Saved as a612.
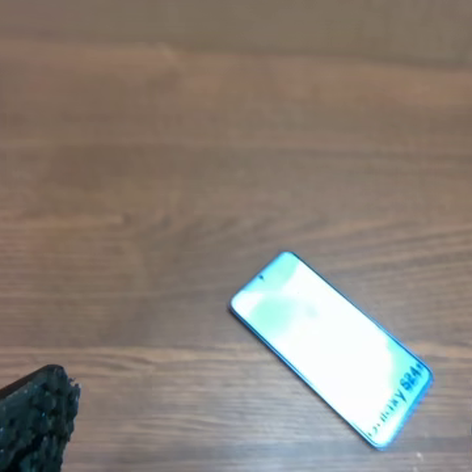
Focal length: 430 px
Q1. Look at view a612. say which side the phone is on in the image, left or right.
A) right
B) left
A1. A)

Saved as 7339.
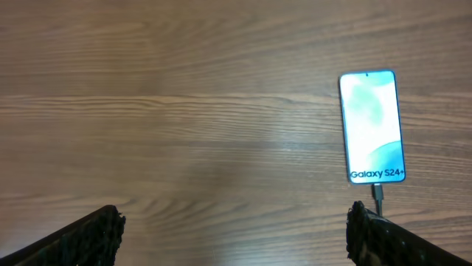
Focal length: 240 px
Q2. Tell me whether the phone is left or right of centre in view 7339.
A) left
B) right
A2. B)

